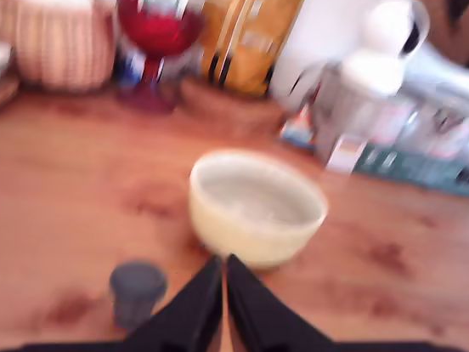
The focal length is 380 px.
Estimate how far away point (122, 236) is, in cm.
32.8
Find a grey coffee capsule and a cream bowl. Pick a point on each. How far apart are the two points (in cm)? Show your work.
Grey coffee capsule: at (138, 292), depth ~ 22.2 cm
Cream bowl: at (256, 207), depth ~ 38.7 cm
Offset in the image plane ~ 9.6 cm
Depth offset = 38.7 - 22.2 = 16.5 cm
Total distance = sqrt(offset in the image plane**2 + depth offset**2) = sqrt(9.6**2 + 16.5**2) = 19.1 cm
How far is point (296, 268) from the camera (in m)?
0.351
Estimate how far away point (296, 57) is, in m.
0.699
